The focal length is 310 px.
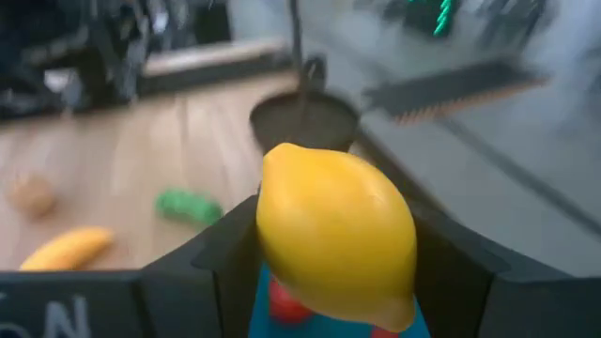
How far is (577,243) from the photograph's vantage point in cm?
133.3

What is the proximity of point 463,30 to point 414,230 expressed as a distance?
3.930m

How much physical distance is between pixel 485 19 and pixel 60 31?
3762mm

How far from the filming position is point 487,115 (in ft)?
6.906

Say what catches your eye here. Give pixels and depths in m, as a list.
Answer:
- yellow lemon (336, 234): 0.078 m

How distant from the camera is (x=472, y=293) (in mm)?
65

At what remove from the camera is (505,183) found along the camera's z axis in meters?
1.612

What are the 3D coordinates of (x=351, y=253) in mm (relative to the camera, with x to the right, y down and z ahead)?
(13, 22, 77)

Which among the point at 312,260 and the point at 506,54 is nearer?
the point at 312,260

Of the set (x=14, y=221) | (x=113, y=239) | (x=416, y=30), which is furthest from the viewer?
(x=416, y=30)

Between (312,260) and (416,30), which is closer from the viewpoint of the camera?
(312,260)

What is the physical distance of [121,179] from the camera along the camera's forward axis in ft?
1.347

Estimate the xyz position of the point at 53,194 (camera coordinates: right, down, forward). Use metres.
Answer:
(-0.303, 0.033, 0.371)

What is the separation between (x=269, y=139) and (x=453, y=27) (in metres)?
3.727

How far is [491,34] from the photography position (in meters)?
3.169

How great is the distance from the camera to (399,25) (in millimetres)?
3461

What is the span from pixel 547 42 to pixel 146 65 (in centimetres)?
381.4

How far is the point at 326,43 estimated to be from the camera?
310.3 centimetres
